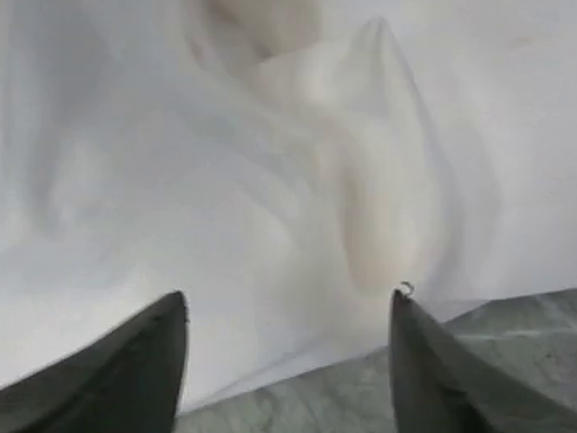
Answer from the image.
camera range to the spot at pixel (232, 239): 0.23 meters
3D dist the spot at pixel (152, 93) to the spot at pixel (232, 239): 0.06 meters
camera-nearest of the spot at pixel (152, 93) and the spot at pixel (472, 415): the spot at pixel (472, 415)
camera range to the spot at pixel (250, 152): 0.22 meters
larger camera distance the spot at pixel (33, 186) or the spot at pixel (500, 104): the spot at pixel (33, 186)
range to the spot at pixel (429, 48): 0.20 meters
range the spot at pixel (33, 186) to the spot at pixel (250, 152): 0.09 meters
